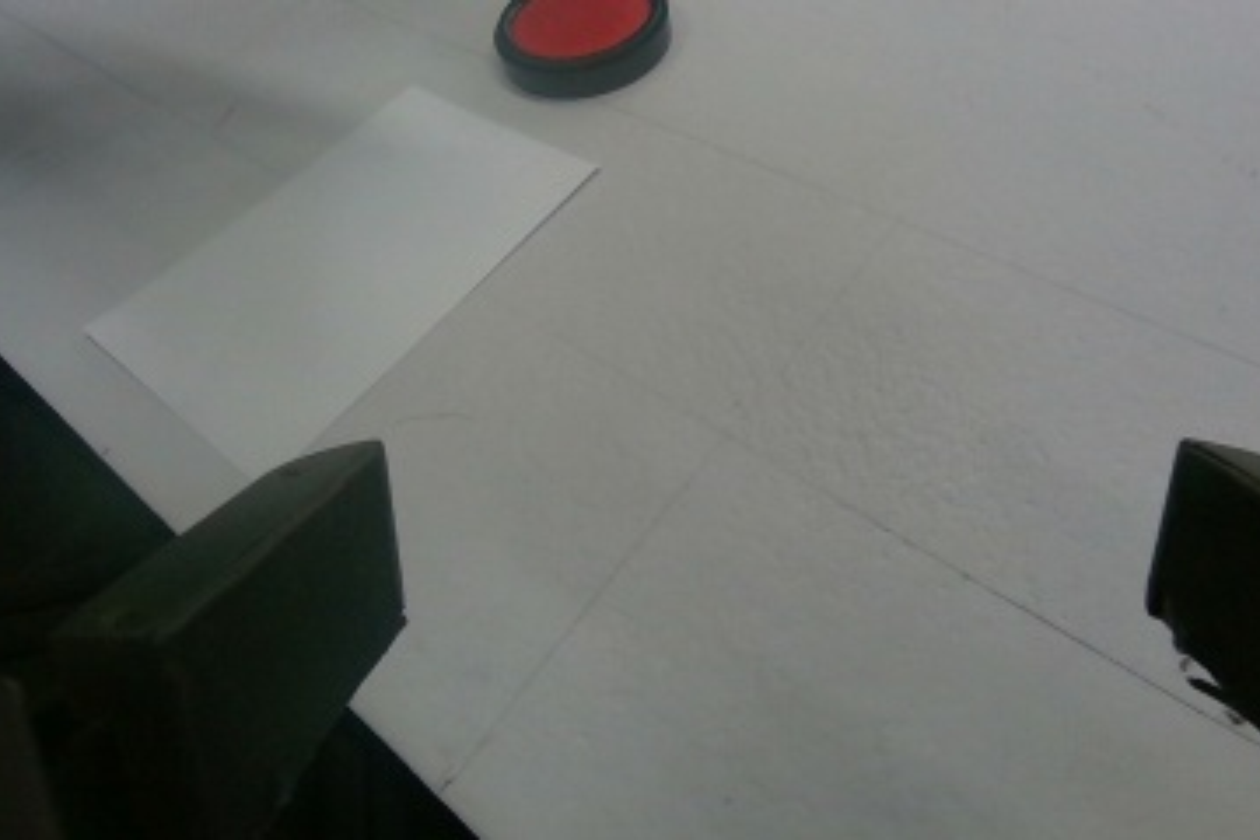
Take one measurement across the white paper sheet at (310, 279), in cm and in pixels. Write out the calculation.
Real size ≈ 14.5 cm
Edges: (174, 408), (479, 119)
Apparent size = √((479 - 174)² + (408 - 119)²) = 420 px
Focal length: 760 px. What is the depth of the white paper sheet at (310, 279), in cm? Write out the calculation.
Depth = focal length · real size / apparent size = 760 · 14.5 / 420 = 26.2 cm
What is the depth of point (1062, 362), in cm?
20.3
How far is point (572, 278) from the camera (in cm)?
23.9
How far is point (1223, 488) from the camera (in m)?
0.079
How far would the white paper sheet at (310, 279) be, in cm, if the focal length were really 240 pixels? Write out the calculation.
Depth = focal length · real size / apparent size = 240 · 14.5 / 420 = 8.3 cm
